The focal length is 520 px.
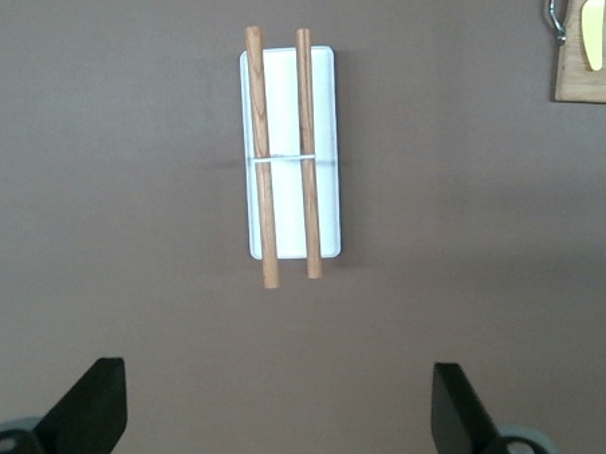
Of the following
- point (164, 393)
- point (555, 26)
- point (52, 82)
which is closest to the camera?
point (555, 26)

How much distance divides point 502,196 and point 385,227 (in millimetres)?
138

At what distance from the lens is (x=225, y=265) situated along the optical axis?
2.052 ft

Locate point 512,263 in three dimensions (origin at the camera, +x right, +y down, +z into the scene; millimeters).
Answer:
(244, 42, 602)

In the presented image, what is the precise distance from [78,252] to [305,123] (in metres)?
0.334

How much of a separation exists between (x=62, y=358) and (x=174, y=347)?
14.4 centimetres

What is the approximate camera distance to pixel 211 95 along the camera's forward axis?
594mm

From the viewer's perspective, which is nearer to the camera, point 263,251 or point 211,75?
point 263,251

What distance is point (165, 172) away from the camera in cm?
61.2

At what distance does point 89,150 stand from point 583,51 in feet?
1.879

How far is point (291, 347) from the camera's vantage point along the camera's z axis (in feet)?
2.087

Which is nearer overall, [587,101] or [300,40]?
[300,40]

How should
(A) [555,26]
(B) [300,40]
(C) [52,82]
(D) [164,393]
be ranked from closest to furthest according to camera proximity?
1. (B) [300,40]
2. (A) [555,26]
3. (C) [52,82]
4. (D) [164,393]

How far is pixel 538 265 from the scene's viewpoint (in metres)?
0.601

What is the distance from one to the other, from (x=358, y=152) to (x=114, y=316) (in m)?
0.356

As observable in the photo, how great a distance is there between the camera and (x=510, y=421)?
0.632m

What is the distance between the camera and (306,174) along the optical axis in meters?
0.501

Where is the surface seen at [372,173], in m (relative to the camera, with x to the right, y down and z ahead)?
(0.080, -0.062, 0.597)

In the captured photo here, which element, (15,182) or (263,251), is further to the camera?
(15,182)

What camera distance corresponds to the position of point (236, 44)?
583 millimetres

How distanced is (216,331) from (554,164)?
442 millimetres

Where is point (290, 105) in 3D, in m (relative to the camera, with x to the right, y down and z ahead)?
(-0.014, -0.131, 0.550)

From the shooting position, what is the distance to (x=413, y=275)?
0.612 meters
